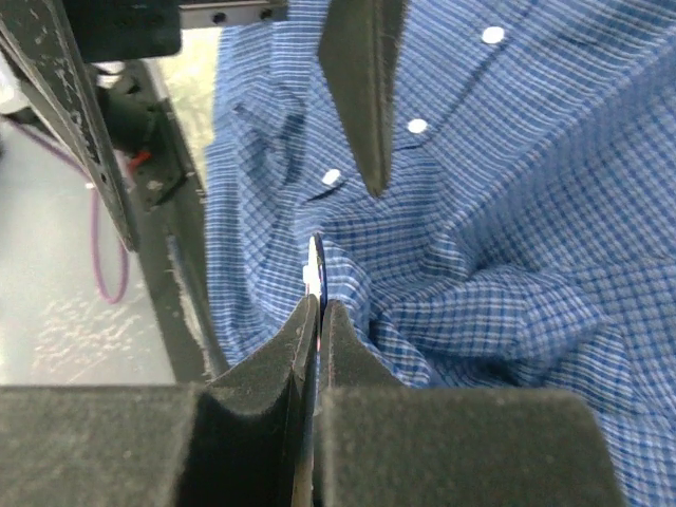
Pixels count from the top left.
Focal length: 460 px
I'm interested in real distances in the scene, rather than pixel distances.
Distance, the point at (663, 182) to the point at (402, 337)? Looks like 189 mm.
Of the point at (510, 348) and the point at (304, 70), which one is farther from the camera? The point at (304, 70) sits farther back.
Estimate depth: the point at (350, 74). The point at (350, 74) sits about 173 mm away.
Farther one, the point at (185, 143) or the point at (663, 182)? That would be the point at (185, 143).
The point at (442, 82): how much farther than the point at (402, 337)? By about 128 mm.
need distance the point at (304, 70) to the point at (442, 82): About 127 mm, straight-line.
